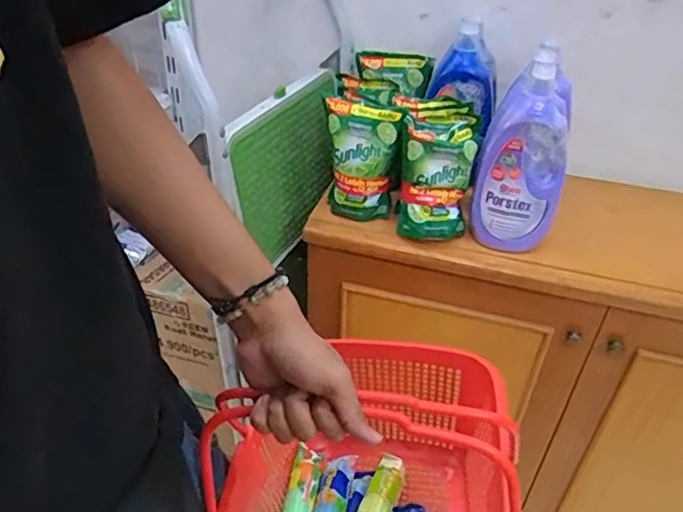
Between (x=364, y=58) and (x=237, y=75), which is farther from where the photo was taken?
(x=237, y=75)

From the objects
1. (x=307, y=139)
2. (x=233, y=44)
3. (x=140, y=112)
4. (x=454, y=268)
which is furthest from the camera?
(x=233, y=44)

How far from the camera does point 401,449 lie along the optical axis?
2.718ft

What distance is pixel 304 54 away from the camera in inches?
47.08

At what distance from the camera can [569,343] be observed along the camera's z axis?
0.913m

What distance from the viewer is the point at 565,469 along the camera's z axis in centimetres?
116.0

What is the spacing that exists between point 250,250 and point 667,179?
1296 millimetres

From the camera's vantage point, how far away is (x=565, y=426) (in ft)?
3.601

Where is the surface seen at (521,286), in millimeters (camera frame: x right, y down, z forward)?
(283, 48, 893)

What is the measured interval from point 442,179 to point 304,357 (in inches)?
19.28

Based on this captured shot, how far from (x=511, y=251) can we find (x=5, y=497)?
2.544 ft

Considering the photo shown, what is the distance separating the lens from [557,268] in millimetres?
878

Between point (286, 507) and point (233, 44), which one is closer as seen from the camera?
point (286, 507)

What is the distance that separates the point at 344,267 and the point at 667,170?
913 mm

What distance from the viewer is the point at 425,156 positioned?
846mm

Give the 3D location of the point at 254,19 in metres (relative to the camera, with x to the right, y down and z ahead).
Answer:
(-0.178, -0.488, 1.213)

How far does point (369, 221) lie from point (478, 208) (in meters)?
0.176

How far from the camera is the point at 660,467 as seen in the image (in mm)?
1077

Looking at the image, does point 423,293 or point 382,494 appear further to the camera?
point 423,293

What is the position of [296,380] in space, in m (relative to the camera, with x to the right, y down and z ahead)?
(-0.037, 0.102, 0.461)

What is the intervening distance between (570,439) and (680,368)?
0.293 m

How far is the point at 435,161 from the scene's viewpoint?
2.767ft

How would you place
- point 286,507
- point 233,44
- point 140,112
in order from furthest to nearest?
point 233,44, point 286,507, point 140,112
